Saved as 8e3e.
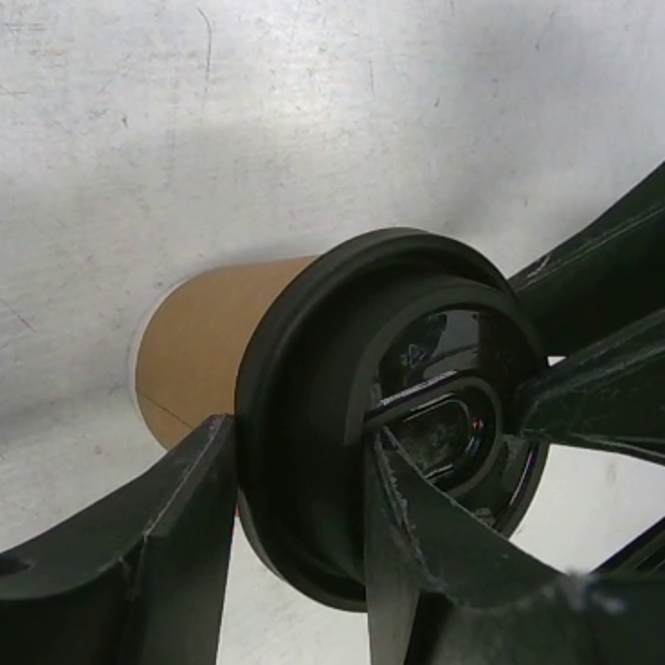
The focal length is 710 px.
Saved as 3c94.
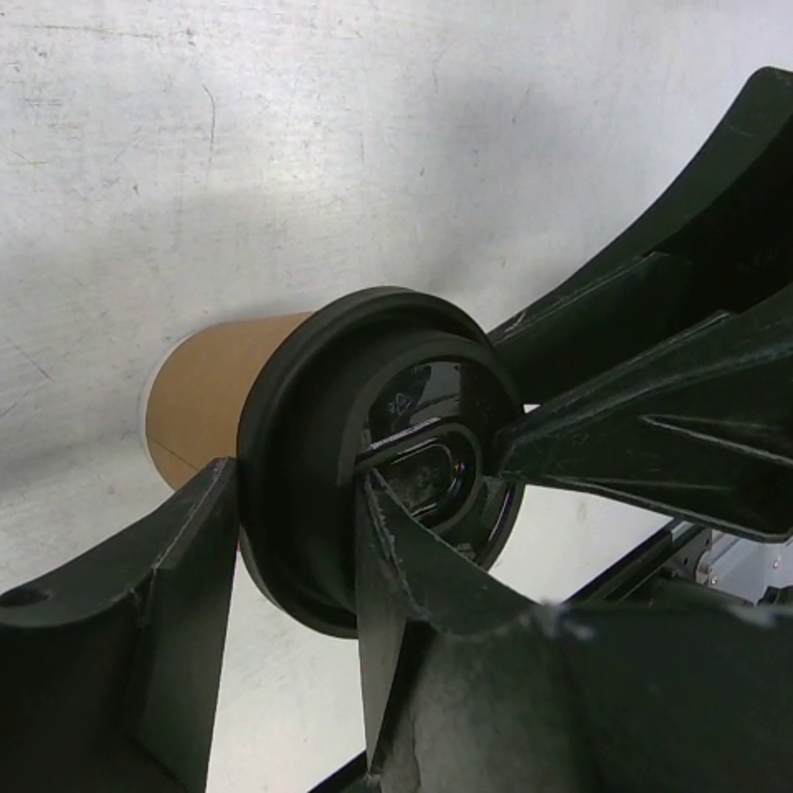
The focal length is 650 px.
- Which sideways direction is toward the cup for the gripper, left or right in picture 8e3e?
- left
